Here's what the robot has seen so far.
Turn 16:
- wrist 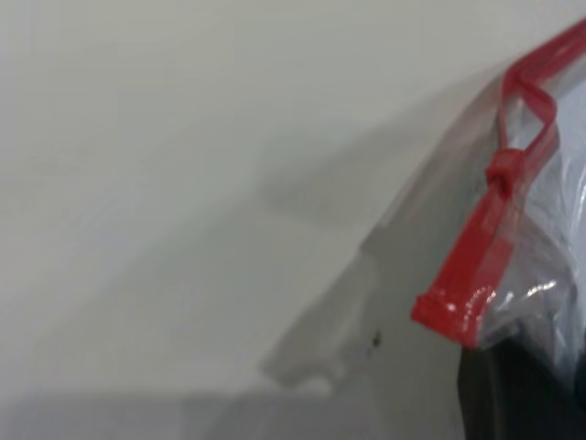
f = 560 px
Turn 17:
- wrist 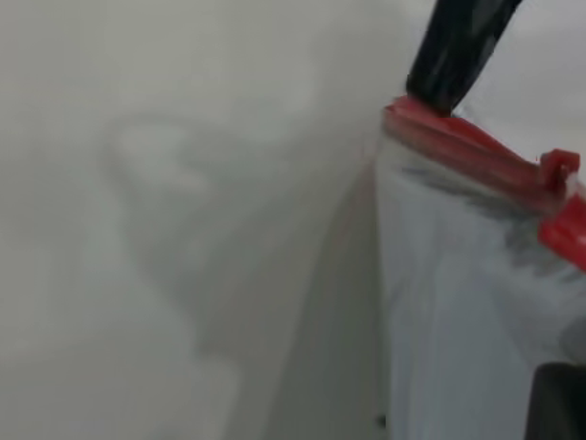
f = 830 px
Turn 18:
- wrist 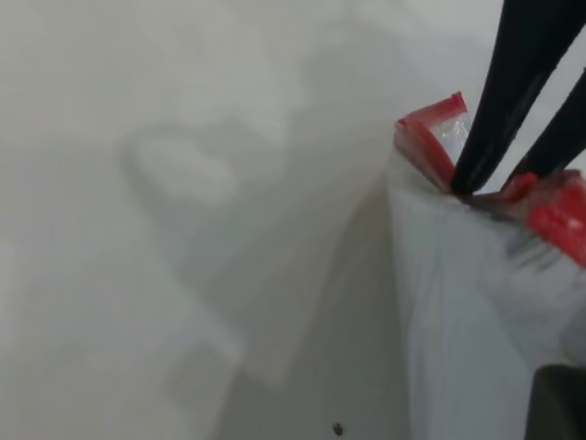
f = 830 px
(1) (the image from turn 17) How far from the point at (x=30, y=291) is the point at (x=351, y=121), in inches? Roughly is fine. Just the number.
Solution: 6
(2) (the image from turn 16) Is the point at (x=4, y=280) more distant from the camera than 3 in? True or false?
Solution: True
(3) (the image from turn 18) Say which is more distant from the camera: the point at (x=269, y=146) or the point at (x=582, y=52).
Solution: point at (x=582, y=52)
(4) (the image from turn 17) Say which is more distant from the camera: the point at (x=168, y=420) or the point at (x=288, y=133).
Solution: point at (x=288, y=133)
